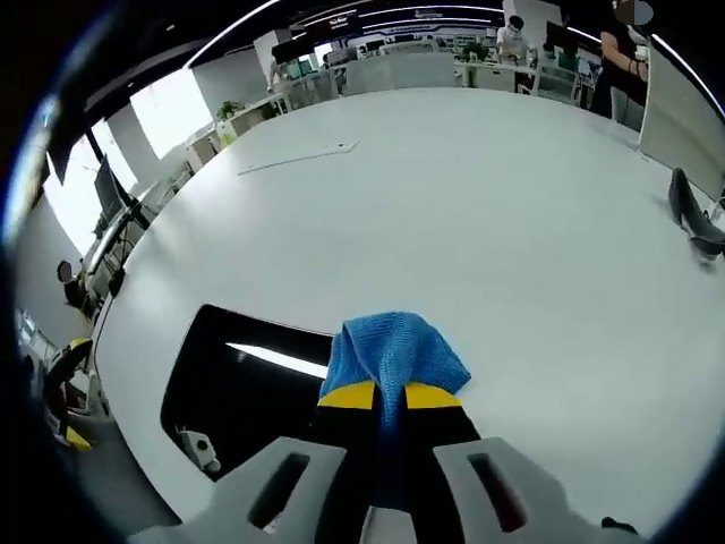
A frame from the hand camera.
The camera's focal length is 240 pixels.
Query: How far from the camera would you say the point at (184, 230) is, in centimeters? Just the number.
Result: 36.9
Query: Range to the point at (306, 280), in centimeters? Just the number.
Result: 21.1
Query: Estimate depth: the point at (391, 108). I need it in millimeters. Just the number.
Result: 525
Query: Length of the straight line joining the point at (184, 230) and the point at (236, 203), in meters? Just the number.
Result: 0.152
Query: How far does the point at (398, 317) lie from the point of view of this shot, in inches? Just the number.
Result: 4.3
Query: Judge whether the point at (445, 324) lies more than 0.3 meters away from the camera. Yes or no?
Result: no
